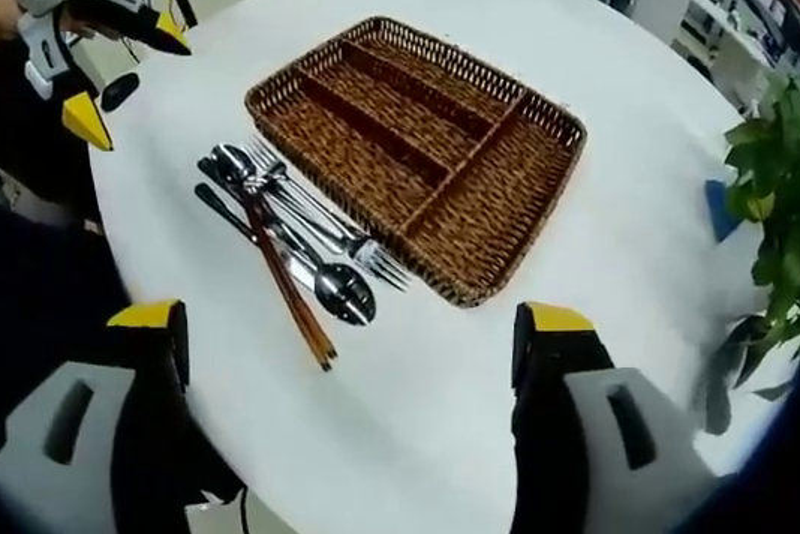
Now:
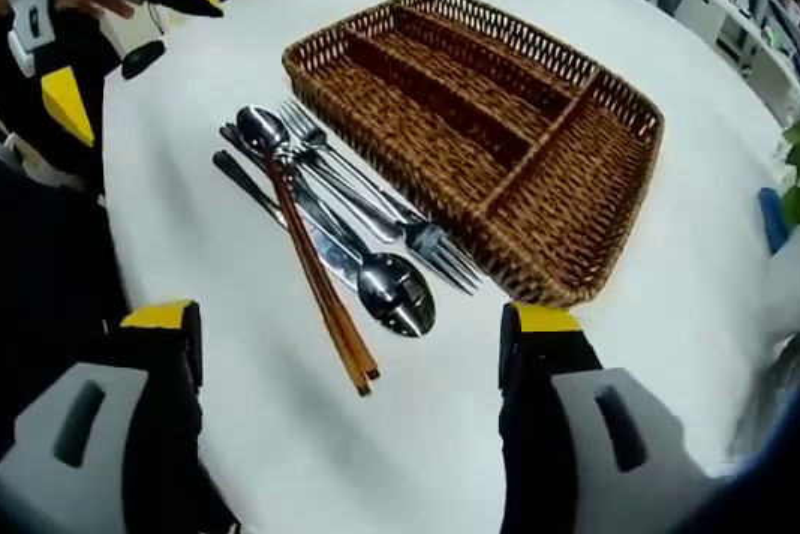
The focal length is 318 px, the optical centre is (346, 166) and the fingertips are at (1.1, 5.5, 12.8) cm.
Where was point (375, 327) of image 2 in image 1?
[331, 319]
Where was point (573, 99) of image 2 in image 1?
[494, 125]
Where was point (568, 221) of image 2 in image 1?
[487, 229]
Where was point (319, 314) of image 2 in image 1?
[287, 310]
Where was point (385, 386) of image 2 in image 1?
[342, 363]
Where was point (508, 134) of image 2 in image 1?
[430, 162]
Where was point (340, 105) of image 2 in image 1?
[292, 145]
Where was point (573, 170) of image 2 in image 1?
[494, 184]
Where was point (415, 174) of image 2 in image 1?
[353, 202]
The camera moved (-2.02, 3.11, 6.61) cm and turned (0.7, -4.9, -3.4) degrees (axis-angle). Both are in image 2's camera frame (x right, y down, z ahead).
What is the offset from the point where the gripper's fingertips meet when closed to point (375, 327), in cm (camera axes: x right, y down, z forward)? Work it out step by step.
In image 1: (331, 319)
Lens distortion: too large to triangulate
Depth ≈ 19.8 cm
Right of the camera ≈ 2.0 cm
Down from the camera ≈ 11.0 cm
From the fingertips = (right, down, depth) - fingertips = (2.0, 11.0, 19.8) - (1.1, 5.5, 12.8) = (0.9, 5.5, 7.0) cm
Between the fingers? no
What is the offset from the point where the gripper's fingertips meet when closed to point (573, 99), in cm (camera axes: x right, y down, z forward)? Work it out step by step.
In image 1: (494, 125)
Lens distortion: too large to triangulate
Depth ≈ 22.6 cm
Right of the camera ≈ 20.2 cm
Down from the camera ≈ -6.0 cm
From the fingertips = (right, down, depth) - fingertips = (20.2, -6.0, 22.6) - (1.1, 5.5, 12.8) = (19.1, -11.5, 9.8) cm
Between the fingers? no
